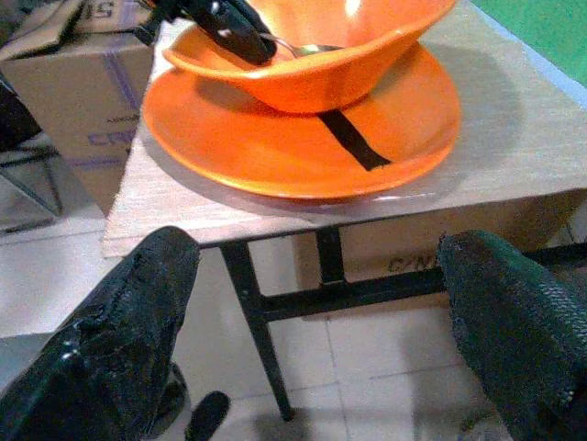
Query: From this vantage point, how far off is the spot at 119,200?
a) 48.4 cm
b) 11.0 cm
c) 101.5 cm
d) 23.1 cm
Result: d
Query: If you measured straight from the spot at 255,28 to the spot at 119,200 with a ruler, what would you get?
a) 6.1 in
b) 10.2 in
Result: a
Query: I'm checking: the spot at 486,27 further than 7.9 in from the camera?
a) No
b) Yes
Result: b
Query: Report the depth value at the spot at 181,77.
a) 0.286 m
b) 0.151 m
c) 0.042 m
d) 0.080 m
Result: a
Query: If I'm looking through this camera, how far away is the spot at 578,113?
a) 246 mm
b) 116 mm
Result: a
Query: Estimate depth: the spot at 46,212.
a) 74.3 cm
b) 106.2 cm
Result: b
